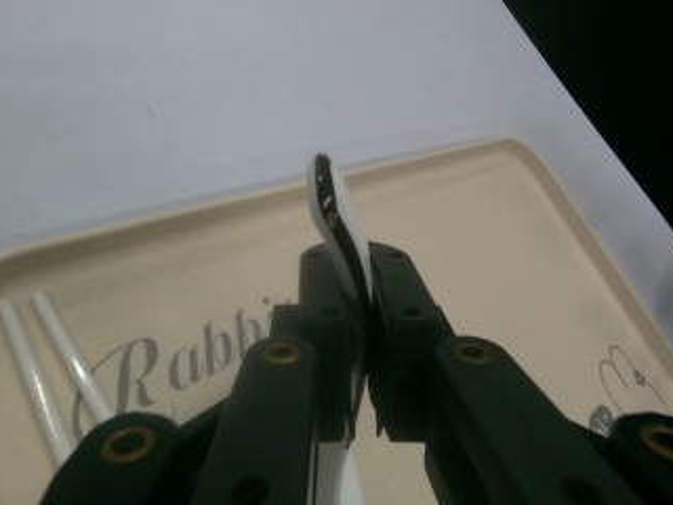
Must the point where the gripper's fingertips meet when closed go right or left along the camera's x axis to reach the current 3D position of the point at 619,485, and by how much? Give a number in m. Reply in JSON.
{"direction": "right", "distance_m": 0.027}

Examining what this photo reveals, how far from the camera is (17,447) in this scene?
11.3 cm

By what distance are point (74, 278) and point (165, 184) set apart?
0.054m

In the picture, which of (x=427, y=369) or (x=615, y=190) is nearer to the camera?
(x=427, y=369)

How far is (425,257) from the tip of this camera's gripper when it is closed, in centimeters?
13.8

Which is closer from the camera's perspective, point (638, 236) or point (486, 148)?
point (486, 148)

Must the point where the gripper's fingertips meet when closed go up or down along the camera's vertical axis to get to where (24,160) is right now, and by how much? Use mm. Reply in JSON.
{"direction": "up", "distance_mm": 39}

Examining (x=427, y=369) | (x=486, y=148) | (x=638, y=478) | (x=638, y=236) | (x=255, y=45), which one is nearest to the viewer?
(x=638, y=478)

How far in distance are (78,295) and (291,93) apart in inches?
6.17

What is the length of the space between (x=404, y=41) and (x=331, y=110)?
0.133m

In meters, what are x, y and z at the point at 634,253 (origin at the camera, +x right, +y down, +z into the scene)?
(0.261, 0.001, 0.417)

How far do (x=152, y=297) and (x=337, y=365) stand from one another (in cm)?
9.5

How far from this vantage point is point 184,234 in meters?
0.167

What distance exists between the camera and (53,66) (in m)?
0.171

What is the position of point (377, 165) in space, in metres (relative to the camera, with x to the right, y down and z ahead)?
(0.021, -0.046, 0.240)

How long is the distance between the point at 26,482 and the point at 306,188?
14.5 centimetres

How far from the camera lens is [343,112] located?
0.265m

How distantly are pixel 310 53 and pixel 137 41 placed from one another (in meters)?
0.105

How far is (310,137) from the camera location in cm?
23.8

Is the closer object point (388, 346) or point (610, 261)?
point (388, 346)

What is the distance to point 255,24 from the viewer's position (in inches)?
10.03

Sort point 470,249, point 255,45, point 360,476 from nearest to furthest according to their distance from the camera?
point 360,476
point 255,45
point 470,249

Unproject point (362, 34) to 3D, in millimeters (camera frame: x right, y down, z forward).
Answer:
(18, -151, 317)

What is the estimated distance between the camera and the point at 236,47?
0.237m

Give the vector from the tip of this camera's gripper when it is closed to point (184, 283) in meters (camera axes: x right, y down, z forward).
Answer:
(-0.057, 0.003, 0.046)

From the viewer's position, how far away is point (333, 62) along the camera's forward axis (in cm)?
28.2

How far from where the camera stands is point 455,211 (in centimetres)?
28.0
